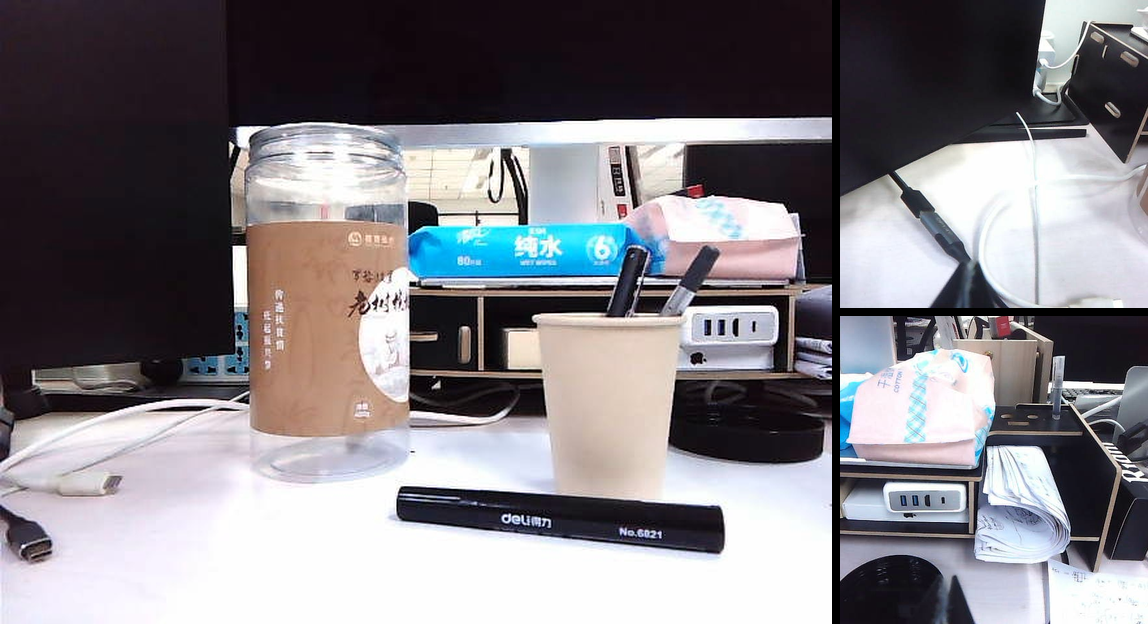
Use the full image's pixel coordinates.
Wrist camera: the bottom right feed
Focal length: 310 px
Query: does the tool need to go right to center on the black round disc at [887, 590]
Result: no
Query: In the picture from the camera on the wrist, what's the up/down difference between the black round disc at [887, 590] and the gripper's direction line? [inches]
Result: down: 7.2 inches
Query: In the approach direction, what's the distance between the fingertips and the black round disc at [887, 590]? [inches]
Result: about 5.0 inches
